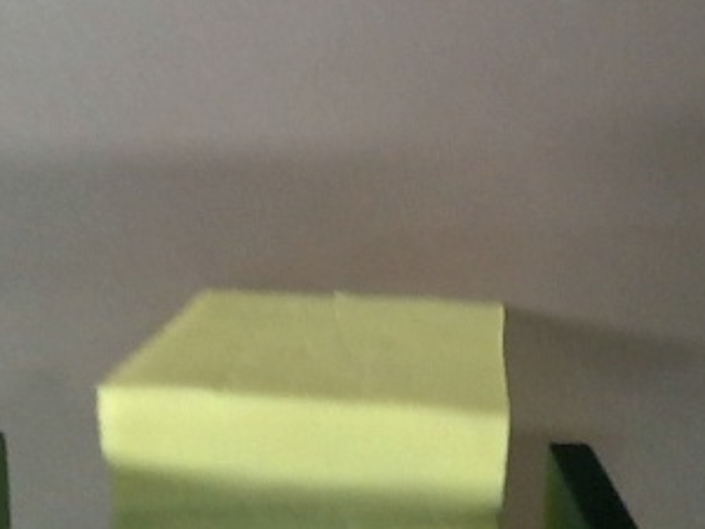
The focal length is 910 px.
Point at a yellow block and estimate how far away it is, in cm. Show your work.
Location: (304, 445)
Endpoints: (113, 494), (501, 494)
Size in the image = 501 - 113 = 388 px
True size ~ 6.0 cm
Depth = focal length * true size / size in the image = 910 * 6.0 / 388 = 14.1 cm
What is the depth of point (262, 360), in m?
0.153
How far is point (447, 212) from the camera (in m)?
0.187
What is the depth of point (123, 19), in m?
0.190
